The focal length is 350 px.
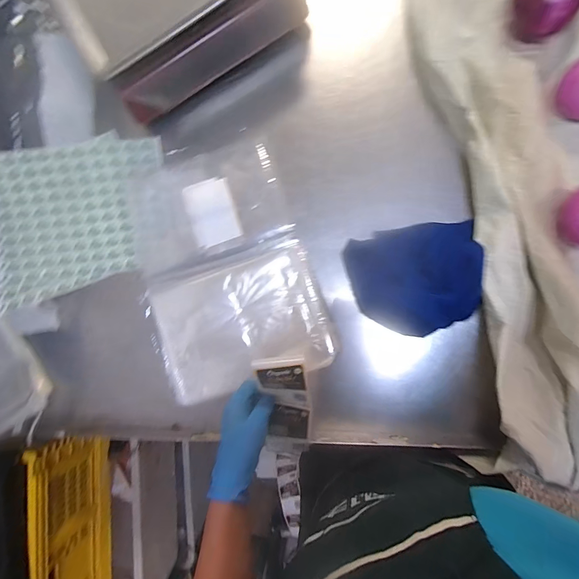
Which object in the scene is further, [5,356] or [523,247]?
[5,356]

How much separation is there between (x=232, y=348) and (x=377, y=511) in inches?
12.46

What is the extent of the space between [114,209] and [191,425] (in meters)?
0.373

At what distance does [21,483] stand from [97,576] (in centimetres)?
37.4

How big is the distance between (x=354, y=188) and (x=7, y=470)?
788 millimetres

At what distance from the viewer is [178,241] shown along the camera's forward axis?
0.567 metres

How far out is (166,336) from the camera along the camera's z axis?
56.2cm

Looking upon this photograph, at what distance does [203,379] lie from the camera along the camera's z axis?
21.26 inches

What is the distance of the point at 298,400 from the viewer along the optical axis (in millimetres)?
471

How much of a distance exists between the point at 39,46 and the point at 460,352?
793 mm

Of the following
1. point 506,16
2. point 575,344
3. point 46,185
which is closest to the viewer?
point 575,344

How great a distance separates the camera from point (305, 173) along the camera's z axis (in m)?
0.558

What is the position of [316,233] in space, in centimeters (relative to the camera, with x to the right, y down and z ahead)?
(4.5, -9.1, 57.2)

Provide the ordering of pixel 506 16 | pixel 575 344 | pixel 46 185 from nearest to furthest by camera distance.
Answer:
1. pixel 575 344
2. pixel 506 16
3. pixel 46 185

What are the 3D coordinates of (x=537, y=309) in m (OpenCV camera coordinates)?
(0.330, 0.027, 0.462)

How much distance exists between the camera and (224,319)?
0.546m

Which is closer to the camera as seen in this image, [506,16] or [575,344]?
[575,344]

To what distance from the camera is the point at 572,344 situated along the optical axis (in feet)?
1.435

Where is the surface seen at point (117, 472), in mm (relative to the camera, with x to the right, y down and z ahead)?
(-449, 478, 908)

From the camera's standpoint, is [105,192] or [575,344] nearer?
[575,344]

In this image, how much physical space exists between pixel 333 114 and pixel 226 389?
46.6 centimetres

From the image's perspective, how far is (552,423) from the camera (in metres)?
0.432

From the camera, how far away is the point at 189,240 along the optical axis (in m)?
0.564
